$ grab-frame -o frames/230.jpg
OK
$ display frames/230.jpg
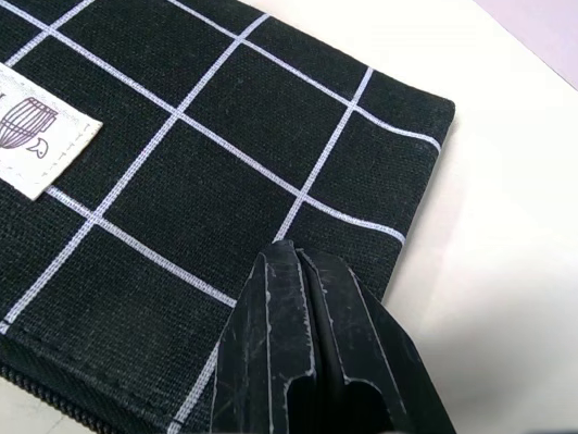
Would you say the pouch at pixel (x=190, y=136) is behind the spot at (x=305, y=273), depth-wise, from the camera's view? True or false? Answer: true
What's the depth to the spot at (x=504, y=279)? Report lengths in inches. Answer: The depth is 5.1 in.
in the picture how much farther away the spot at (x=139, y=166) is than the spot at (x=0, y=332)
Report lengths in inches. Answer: The spot at (x=139, y=166) is 0.9 in farther back.
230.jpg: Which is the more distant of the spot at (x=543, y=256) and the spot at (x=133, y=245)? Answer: The spot at (x=543, y=256), I'd say.
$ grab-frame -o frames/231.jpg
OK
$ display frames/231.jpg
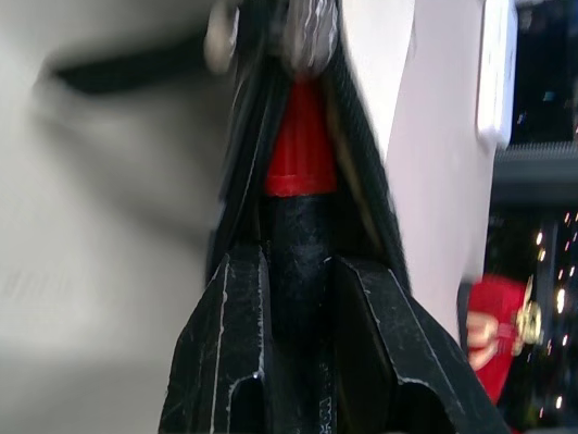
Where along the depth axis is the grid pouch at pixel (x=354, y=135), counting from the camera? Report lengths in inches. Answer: Depth: 3.5 in.
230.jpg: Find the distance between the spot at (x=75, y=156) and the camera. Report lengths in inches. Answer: I'd estimate 3.9 in.
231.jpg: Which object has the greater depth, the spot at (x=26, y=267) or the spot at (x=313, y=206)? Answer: That would be the spot at (x=26, y=267).
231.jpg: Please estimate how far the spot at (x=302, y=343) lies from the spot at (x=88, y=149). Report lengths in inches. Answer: They're about 3.4 in apart.
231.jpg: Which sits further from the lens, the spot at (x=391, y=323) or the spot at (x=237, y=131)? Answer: Probably the spot at (x=237, y=131).
